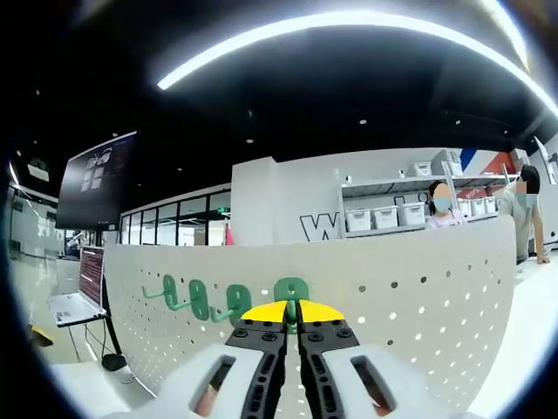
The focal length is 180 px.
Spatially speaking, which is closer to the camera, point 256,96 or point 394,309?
point 394,309

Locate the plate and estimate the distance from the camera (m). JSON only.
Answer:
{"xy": [418, 297], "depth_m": 0.108}

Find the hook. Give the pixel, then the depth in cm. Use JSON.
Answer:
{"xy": [291, 290], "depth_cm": 12.4}

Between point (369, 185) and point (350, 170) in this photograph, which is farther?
point (350, 170)

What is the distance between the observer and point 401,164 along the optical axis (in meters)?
2.41

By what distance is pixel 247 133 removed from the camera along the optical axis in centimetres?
237.3

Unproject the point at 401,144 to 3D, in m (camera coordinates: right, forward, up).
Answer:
(1.787, 2.406, 1.122)

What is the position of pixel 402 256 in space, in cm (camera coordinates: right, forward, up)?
(8.5, 11.9, -3.1)

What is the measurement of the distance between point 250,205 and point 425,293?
2.80 meters

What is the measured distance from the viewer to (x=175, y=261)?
17.5 cm

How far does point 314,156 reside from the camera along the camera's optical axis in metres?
2.87

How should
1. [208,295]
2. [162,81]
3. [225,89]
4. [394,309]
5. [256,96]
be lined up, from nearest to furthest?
1. [394,309]
2. [208,295]
3. [162,81]
4. [225,89]
5. [256,96]

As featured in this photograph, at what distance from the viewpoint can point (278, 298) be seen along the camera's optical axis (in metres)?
0.12

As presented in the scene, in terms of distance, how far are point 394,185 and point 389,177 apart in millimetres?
440

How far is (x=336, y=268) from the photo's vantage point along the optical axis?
0.13 metres

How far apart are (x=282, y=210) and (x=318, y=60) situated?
208.8 centimetres

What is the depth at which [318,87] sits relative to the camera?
66.04 inches

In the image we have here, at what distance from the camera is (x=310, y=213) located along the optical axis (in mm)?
2667

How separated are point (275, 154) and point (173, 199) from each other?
9.873 ft
